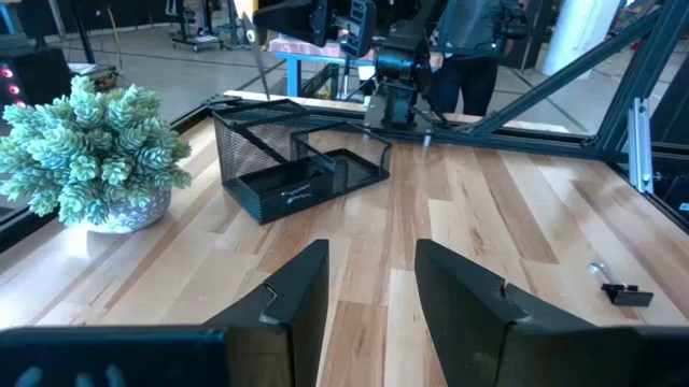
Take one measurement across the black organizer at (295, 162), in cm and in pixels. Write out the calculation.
Actual size ~ 13.4 cm
Edges: (296, 103), (313, 204)
Apparent size = sqrt((313 - 296)**2 + (204 - 103)**2) = 102 px
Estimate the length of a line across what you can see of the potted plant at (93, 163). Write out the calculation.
Actual size ~ 11.6 cm
Edges: (84, 222), (105, 94)
Apparent size = sqrt((105 - 84)**2 + (222 - 94)**2) = 130 px
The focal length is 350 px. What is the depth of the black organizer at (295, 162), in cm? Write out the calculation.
Depth = focal length * actual size / apparent size = 350 * 13.4 / 102 = 46.0 cm
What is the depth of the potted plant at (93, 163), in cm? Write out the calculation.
Depth = focal length * actual size / apparent size = 350 * 11.6 / 130 = 31.2 cm
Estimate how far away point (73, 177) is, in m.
0.281
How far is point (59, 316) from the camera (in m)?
0.269
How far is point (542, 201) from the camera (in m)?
0.473
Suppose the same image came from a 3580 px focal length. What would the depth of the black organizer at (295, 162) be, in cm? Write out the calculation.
Depth = focal length * actual size / apparent size = 3580 * 13.4 / 102 = 470.3 cm
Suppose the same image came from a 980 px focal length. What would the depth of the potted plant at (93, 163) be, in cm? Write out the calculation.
Depth = focal length * actual size / apparent size = 980 * 11.6 / 130 = 87.4 cm
